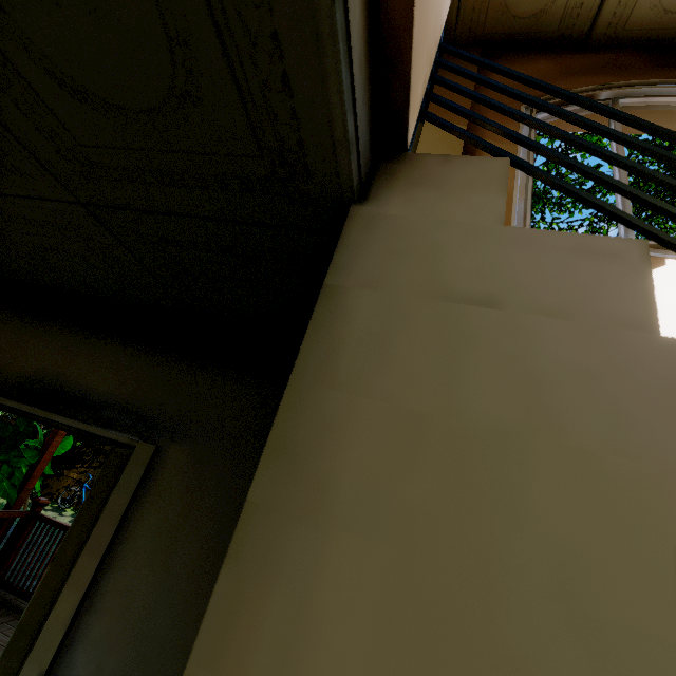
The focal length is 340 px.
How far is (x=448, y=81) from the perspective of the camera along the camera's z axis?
43.1 inches

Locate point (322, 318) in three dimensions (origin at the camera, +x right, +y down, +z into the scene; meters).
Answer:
(-0.03, -0.04, 0.70)

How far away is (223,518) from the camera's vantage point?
1.48m

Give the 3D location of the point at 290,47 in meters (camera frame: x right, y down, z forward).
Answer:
(-0.08, -0.49, 0.57)

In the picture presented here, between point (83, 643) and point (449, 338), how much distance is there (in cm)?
185

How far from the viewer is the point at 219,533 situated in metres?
1.45

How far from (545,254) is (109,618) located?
1990 millimetres

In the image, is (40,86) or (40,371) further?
(40,371)

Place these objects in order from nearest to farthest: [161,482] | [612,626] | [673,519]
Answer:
[612,626] < [673,519] < [161,482]

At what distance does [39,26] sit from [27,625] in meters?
2.04

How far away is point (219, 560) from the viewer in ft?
4.61

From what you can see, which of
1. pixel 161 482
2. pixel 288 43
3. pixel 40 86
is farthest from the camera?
pixel 161 482

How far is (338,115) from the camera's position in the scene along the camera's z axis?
66 cm

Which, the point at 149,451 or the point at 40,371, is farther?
the point at 40,371

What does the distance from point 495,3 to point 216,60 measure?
3206 mm

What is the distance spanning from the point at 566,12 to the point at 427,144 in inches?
62.1

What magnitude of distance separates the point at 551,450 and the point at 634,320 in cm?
30

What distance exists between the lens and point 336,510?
0.53m

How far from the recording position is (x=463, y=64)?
273 cm

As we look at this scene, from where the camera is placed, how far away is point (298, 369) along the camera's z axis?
0.65m

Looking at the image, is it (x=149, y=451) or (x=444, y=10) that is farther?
(x=149, y=451)

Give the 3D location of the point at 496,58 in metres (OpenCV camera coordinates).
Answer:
(1.32, -2.31, 2.80)

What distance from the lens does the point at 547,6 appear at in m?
2.55
